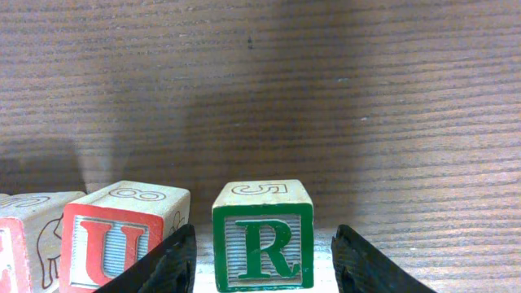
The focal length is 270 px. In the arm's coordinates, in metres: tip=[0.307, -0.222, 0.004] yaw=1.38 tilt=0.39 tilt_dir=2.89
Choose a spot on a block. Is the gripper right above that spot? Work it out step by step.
Block: at (261, 208)
Where the gripper would land: (259, 240)
Offset right in the image: about 0.000 m
Offset up in the image: about 0.016 m
Image right, in the arm's axes = (cos(yaw), sin(yaw)) = (cos(1.38), sin(1.38)) = (0.190, 0.982)
Image up, in the arm's axes = (-sin(yaw), cos(yaw)) = (-0.982, 0.190)
Move = offset right * image right + offset up * image up = 0.000 * (0.190, 0.982) + 0.016 * (-0.982, 0.190) = (-0.016, 0.003) m
Goal = tip + move = (0.307, -0.222) + (-0.016, 0.003) = (0.291, -0.219) m
Distance to move = sqrt((-0.016)^2 + 0.003^2) = 0.016 m
Lined up (within 0.02 m)? 0.016 < 0.02, so yes
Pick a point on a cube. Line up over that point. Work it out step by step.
Cube: at (31, 211)
Where the gripper would land: (259, 240)
Offset right in the image: about -0.074 m
Offset up in the image: about 0.013 m
Image right, in the arm's axes = (cos(yaw), sin(yaw)) = (cos(1.38), sin(1.38)) = (0.190, 0.982)
Image up, in the arm's axes = (-sin(yaw), cos(yaw)) = (-0.982, 0.190)
Move = offset right * image right + offset up * image up = -0.074 * (0.190, 0.982) + 0.013 * (-0.982, 0.190) = (-0.027, -0.070) m
Goal = tip + move = (0.307, -0.222) + (-0.027, -0.070) = (0.280, -0.292) m
Distance to move = sqrt((-0.027)^2 + (-0.070)^2) = 0.075 m
Already lined up (within 0.02 m)? 0.075 >= 0.02, so no
